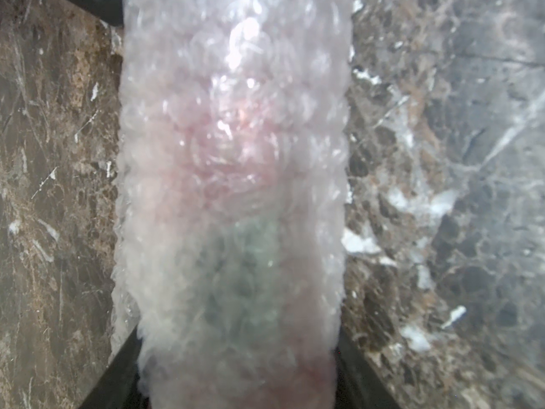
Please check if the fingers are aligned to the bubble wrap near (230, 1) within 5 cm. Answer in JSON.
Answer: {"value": false}
